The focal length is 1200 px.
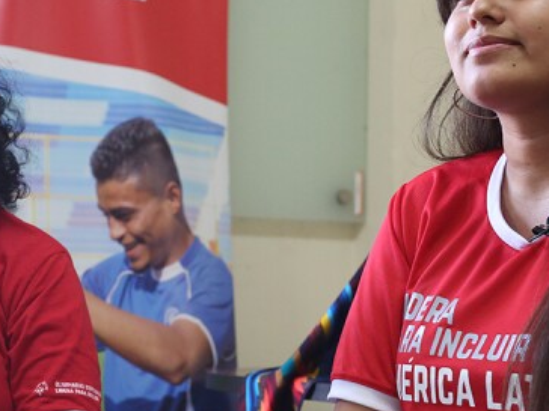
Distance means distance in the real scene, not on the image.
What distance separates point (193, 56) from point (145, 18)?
0.16 m

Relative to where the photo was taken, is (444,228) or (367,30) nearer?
(444,228)

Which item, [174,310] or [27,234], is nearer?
[27,234]

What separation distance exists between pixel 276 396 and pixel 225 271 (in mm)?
717

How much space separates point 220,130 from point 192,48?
0.69 ft

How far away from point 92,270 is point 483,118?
1408mm

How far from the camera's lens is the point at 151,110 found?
9.21 ft

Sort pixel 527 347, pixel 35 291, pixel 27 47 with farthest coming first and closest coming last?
pixel 27 47 → pixel 35 291 → pixel 527 347

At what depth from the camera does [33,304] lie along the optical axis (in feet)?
5.04

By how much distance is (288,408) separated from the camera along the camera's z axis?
2.23 metres

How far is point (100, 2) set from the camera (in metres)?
2.78

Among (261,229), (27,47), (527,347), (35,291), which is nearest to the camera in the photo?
(527,347)

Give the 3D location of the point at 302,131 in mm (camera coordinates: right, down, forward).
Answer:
(76, -201, 3251)

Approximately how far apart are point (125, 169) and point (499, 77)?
1557 mm

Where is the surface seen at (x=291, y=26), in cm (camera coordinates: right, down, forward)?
(5, -49, 324)

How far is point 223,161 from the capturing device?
9.67 feet

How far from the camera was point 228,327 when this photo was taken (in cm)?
286

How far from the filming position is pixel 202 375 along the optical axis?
2.78 m

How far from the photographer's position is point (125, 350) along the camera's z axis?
2.75m

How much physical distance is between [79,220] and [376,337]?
4.73ft

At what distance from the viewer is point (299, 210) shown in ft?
10.6

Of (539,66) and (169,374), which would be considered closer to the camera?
(539,66)

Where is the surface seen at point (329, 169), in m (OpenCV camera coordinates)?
(0.15, -0.10, 3.29)
